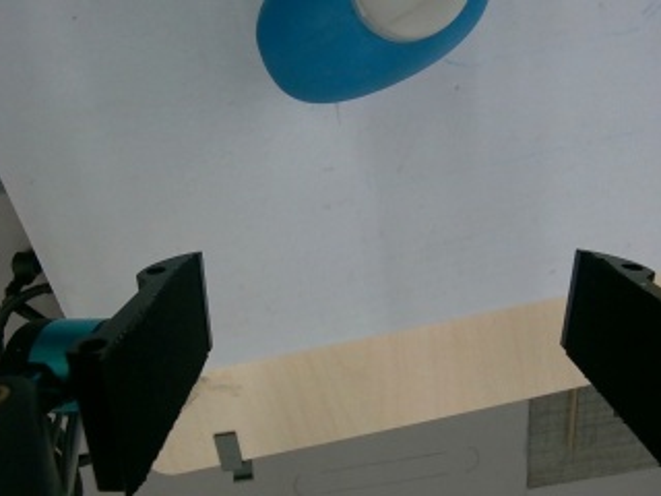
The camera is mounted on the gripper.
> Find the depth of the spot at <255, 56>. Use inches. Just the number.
11.6
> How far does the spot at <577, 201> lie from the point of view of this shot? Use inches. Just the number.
13.5
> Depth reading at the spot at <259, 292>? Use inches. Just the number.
13.8
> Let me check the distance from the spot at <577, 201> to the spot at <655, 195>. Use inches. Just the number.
2.5
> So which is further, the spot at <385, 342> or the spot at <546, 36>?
spot at <385, 342>
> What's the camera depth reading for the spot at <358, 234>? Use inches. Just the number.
13.4
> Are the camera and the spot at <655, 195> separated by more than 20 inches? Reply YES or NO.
NO
